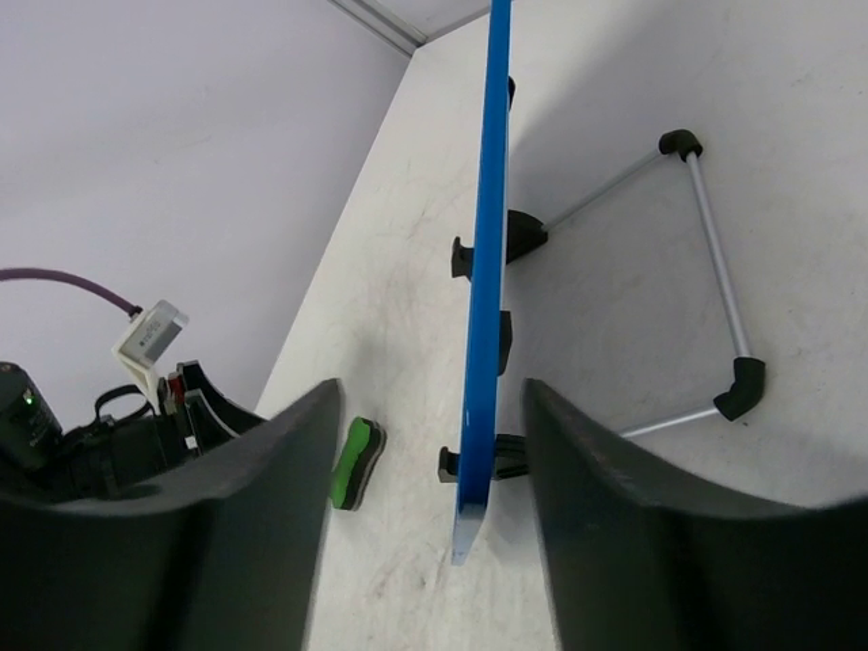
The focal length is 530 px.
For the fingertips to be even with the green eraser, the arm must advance 12.2 cm.
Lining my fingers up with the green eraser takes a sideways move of 5.3 cm left.
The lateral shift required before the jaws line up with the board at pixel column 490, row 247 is 1.3 cm right.
